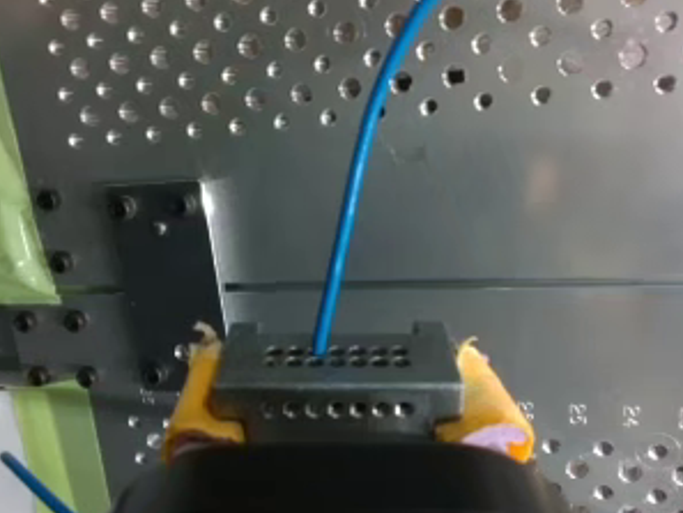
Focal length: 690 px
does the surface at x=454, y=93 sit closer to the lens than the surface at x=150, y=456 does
Yes
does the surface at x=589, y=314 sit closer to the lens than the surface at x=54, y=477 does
Yes
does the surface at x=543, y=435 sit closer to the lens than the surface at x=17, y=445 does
Yes
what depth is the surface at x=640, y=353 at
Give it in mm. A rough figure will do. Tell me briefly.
From the viewpoint of this photo, the surface at x=640, y=353 is 266 mm away.
